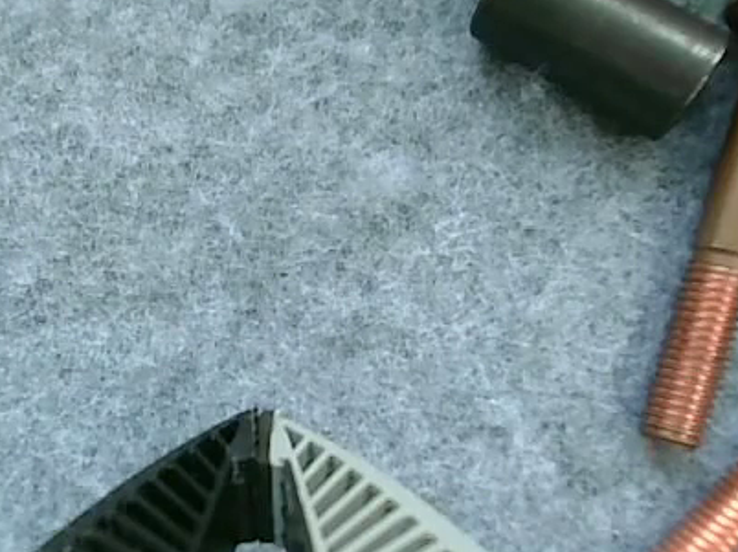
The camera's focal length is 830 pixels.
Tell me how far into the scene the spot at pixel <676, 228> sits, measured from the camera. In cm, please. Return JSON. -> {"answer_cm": 13.5}
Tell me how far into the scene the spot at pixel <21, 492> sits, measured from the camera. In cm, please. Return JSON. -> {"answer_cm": 13.1}
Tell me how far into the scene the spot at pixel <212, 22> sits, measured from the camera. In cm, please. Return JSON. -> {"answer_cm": 13.5}
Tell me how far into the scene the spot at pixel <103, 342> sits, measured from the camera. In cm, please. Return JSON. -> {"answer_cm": 13.3}
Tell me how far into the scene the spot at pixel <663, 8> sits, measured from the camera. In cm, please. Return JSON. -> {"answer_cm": 12.2}
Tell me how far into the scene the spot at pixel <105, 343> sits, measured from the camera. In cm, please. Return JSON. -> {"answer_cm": 13.3}
